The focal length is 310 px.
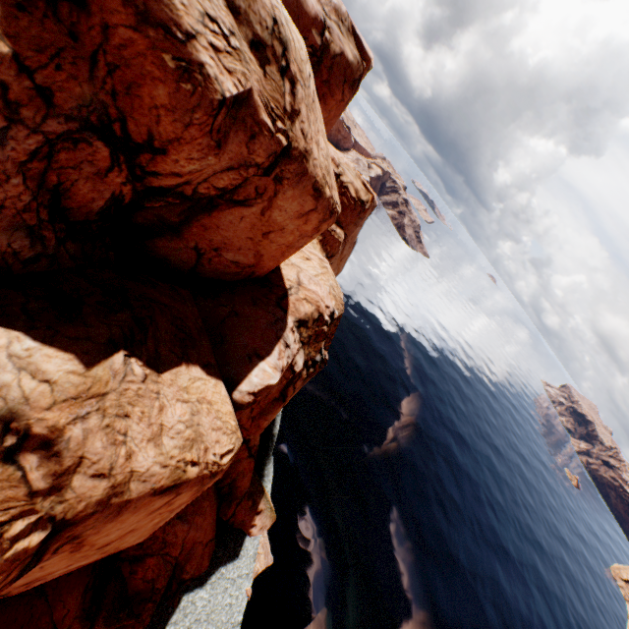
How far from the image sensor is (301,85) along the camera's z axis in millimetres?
14625

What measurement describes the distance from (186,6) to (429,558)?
55.8 metres

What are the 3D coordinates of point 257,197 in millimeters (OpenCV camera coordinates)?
(-2896, -5917, 15844)

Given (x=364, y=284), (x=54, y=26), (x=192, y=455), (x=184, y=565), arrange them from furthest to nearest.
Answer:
(x=364, y=284) → (x=184, y=565) → (x=192, y=455) → (x=54, y=26)

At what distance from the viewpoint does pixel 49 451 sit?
8.60 meters

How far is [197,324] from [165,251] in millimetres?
4641

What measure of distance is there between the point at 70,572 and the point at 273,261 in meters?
19.4

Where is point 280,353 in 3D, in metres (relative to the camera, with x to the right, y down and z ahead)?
(-2.21, 2.52, 20.45)

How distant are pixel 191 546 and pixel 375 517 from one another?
26.1 m

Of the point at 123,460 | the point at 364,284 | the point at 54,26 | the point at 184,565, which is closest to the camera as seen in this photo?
the point at 54,26

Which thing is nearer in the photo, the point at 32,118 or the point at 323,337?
the point at 32,118

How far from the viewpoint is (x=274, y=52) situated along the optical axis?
1261cm

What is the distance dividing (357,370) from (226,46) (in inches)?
1884

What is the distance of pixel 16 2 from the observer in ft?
23.9

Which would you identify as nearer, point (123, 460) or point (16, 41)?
point (16, 41)

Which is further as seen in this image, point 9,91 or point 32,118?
point 32,118

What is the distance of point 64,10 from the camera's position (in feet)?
26.4

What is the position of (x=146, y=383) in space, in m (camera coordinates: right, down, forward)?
(-6.24, 2.58, 11.72)

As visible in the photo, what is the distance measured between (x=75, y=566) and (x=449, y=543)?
49.9 m

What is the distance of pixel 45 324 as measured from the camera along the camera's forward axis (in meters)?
9.05

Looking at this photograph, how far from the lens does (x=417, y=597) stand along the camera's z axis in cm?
3666

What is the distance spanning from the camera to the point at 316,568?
30.0m

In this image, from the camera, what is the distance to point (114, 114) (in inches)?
370
